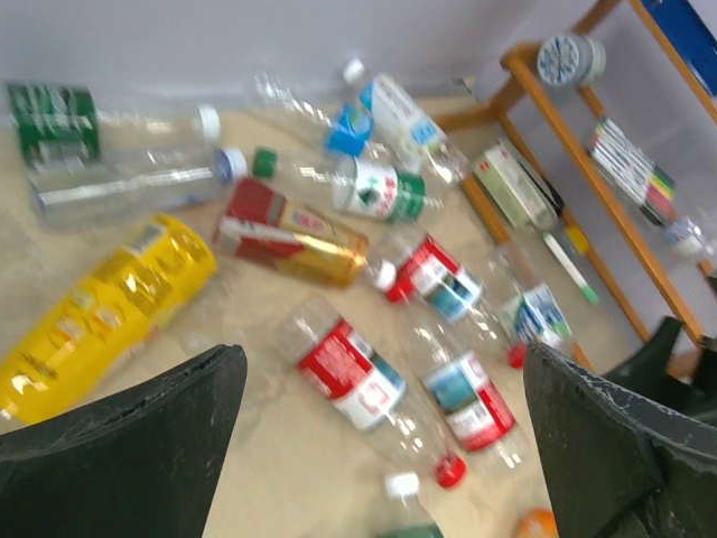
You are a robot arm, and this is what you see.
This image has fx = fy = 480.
Check whether the distance from the camera to the surface at column 319, row 368 is below 600 millimetres.
A) No
B) Yes
-> B) Yes
Estimate depth: the surface at column 673, row 421.
A) 31 millimetres
B) 50 millimetres
C) 80 millimetres
-> C) 80 millimetres
what depth is the surface at column 15, row 150 at
A) 842 millimetres
B) 444 millimetres
C) 1596 millimetres
D) 3024 millimetres
-> B) 444 millimetres
Given the surface at column 439, row 437 and the surface at column 497, row 370, return the one farther from the camera.
A) the surface at column 439, row 437
B) the surface at column 497, row 370
-> B) the surface at column 497, row 370
The surface at column 168, row 439 and the surface at column 300, row 216: which of them is farther from the lens?
A) the surface at column 168, row 439
B) the surface at column 300, row 216
-> B) the surface at column 300, row 216
How far off is the surface at column 15, row 150 from the surface at column 439, row 437?
A) 251 millimetres
B) 458 millimetres
-> B) 458 millimetres
How far do you reckon the surface at column 497, row 370 is from the surface at column 319, row 368?
A) 83 millimetres
B) 256 millimetres
C) 146 millimetres
D) 448 millimetres
-> B) 256 millimetres
Estimate, in the real 3D scene, the distance from the surface at column 673, row 421 to the surface at column 300, row 216.
A) 255 millimetres
B) 658 millimetres
C) 410 millimetres
-> C) 410 millimetres
